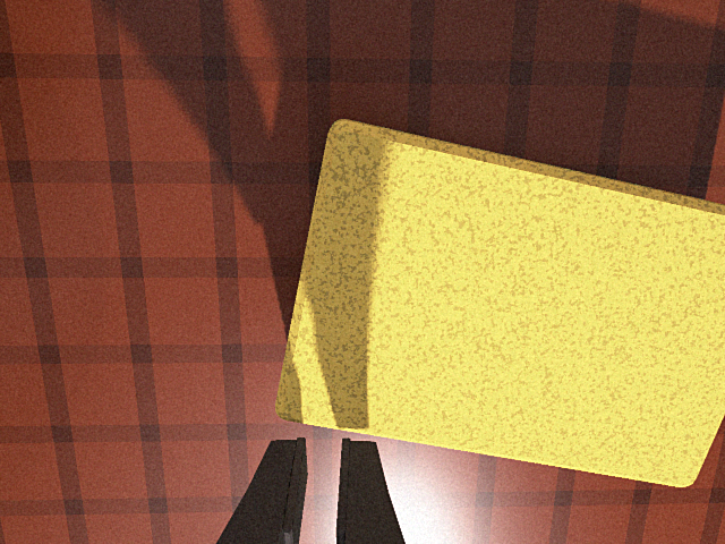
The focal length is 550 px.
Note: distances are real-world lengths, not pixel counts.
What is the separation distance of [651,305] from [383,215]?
65 mm

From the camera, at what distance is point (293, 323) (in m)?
0.124

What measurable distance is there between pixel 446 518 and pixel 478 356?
0.085m

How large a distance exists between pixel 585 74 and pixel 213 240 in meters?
0.110

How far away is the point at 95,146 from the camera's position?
14.6 centimetres

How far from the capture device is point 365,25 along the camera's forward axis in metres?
0.140

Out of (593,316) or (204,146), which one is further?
(204,146)

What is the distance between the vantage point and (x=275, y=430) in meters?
0.172

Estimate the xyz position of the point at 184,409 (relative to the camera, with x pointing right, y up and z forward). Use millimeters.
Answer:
(-55, -42, 169)

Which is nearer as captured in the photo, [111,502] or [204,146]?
[204,146]

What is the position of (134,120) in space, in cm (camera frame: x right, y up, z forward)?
(-6.0, 4.0, 14.5)

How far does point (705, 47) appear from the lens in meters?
0.145

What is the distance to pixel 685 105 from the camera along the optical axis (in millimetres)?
149

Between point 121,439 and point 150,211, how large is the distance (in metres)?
0.073

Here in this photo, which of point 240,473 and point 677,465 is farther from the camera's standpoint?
point 240,473

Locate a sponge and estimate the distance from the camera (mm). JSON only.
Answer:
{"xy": [508, 308], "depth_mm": 124}

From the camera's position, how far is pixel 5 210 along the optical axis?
0.491ft

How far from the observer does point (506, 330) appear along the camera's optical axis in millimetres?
125
